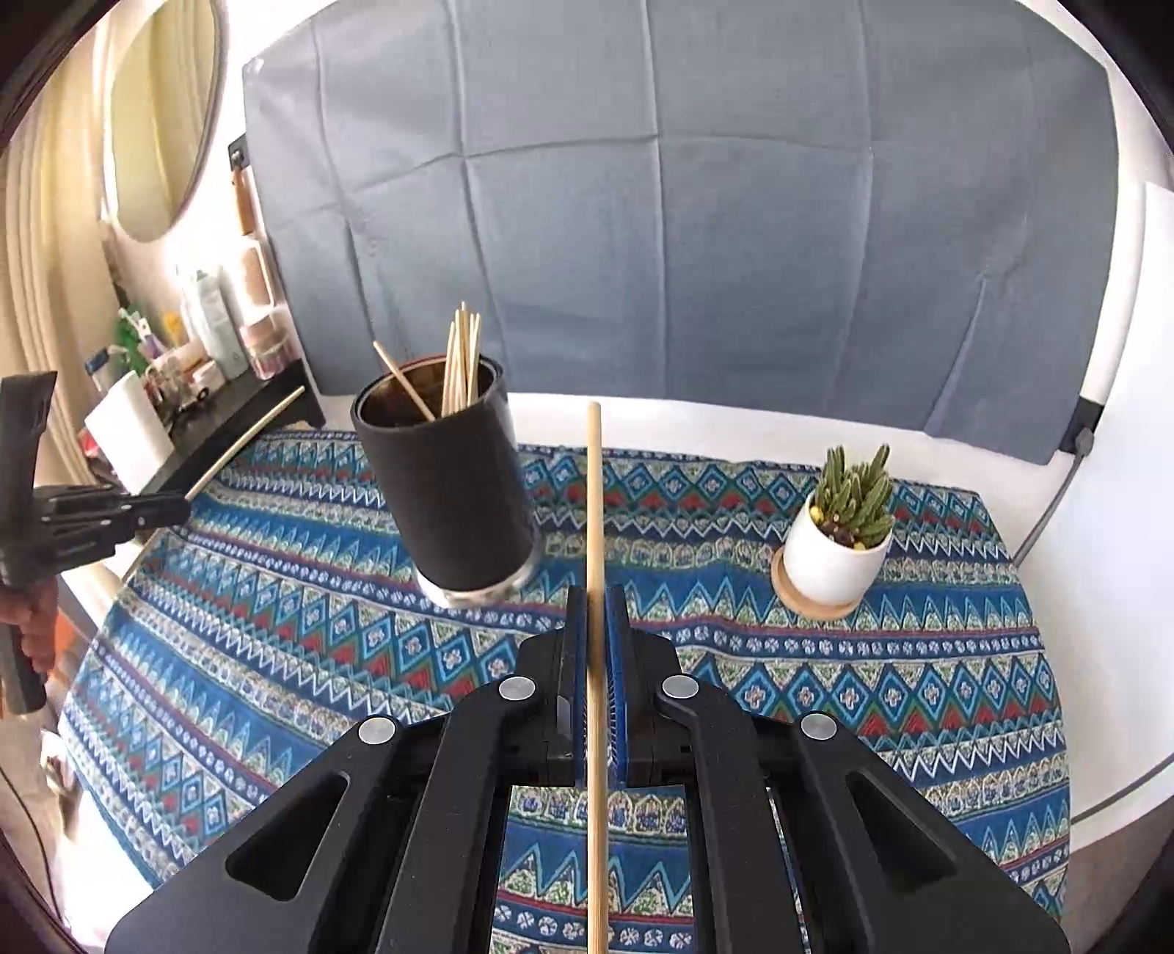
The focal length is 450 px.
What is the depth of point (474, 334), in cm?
30.3
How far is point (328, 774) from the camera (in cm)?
5.3
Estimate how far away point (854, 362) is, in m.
0.42
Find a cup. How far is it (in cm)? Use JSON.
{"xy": [451, 478], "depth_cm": 27.2}
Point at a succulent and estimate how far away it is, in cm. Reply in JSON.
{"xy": [843, 529], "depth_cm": 27.7}
